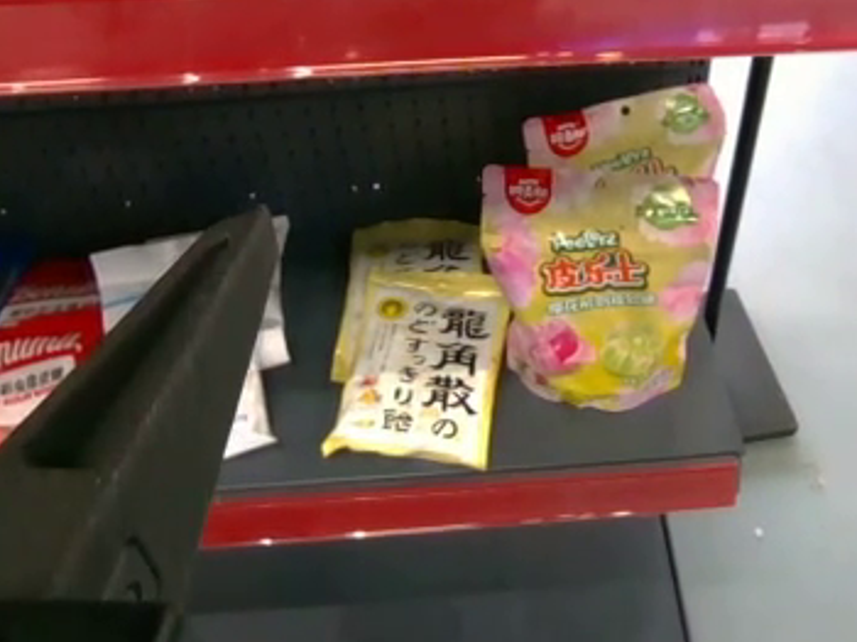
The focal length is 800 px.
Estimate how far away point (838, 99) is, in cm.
176.1
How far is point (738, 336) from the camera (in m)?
1.305
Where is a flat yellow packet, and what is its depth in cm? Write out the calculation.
Location: (424, 346)
Opposite edges: (357, 357), (495, 377)
Size in pixels = √((495 - 357)² + (377 - 357)²) = 139 px
True size ≈ 11.7 cm
Distance = focal length × true size / size in pixels = 800 × 11.7 / 139 = 67.3 cm
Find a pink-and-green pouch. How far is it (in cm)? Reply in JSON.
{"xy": [608, 263], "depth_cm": 59.2}
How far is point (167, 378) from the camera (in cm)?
8.9
